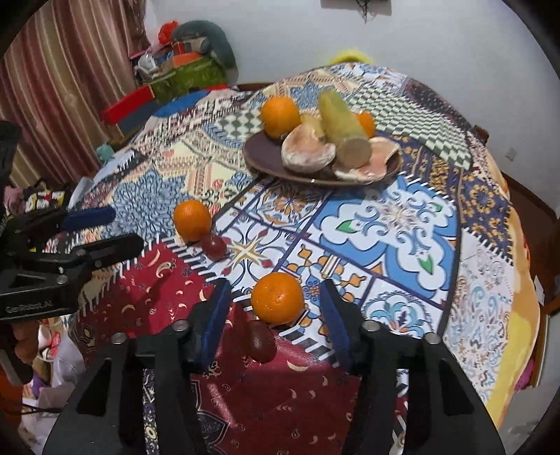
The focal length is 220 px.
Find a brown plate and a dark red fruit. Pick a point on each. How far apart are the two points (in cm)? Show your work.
Brown plate: at (261, 152), depth ≈ 25.2 cm
Dark red fruit: at (212, 245), depth ≈ 16.7 cm
Gap across the image ≈ 11.2 cm
Depth gap = 25.2 - 16.7 = 8.5 cm
Distance = sqrt(gap across the image^2 + depth gap^2) = sqrt(11.2^2 + 8.5^2) = 14.1 cm
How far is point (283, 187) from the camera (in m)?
0.221
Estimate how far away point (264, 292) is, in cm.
12.7
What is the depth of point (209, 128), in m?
0.289
